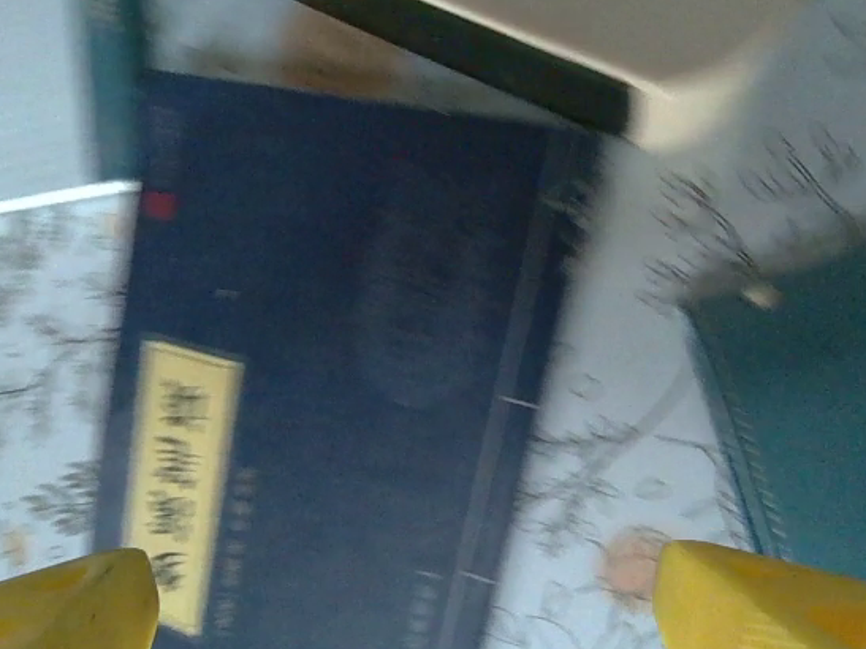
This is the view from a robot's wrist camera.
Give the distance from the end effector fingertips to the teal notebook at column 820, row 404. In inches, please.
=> 3.7 inches, roughly.
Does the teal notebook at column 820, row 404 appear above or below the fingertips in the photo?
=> In the photo, the teal notebook at column 820, row 404 is above the fingertips.
